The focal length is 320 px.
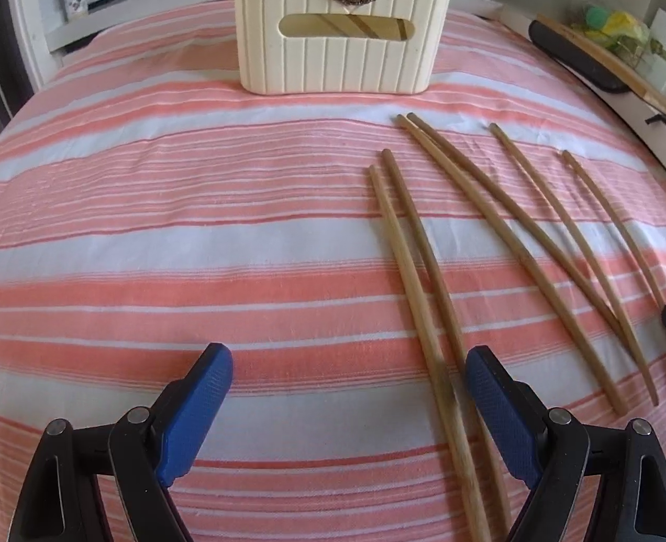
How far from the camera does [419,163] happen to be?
183 mm

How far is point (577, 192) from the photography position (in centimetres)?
18.9

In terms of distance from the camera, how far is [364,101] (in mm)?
217

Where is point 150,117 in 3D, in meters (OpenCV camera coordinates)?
(-0.141, -0.116, 0.199)

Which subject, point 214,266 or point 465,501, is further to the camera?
point 214,266

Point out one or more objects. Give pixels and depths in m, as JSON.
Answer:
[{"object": "striped tablecloth", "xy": [140, 255], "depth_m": 0.138}, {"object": "cream ribbed utensil holder", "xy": [344, 13], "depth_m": 0.169}]

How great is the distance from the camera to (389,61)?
0.671ft

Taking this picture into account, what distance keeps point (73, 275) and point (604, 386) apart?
277 mm

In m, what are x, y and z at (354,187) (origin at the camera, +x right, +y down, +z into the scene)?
(0.011, -0.044, 0.167)

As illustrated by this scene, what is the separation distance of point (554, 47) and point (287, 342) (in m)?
0.644

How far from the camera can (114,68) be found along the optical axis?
26.2cm

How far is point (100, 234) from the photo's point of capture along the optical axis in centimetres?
14.3

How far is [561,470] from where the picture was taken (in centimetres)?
4.7

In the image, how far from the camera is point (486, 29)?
431mm

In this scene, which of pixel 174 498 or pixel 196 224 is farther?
pixel 196 224

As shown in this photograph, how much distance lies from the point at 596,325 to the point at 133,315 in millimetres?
231

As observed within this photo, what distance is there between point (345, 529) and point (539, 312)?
12.9 cm

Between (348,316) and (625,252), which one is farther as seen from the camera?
(625,252)
